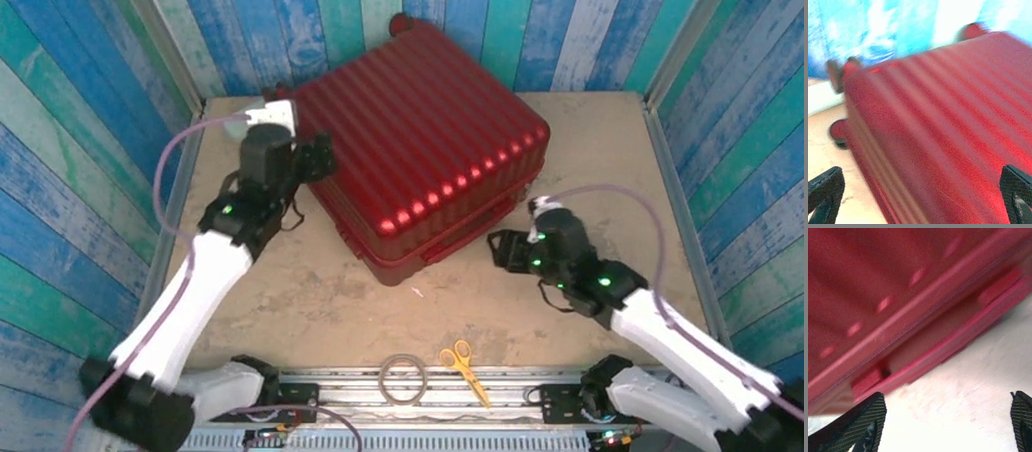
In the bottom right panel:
lateral move to align with the red side handle @ (950, 344): Right by 0.002 meters.
the red side handle @ (950, 344) depth along approach from the jaw tips: 0.097 meters.
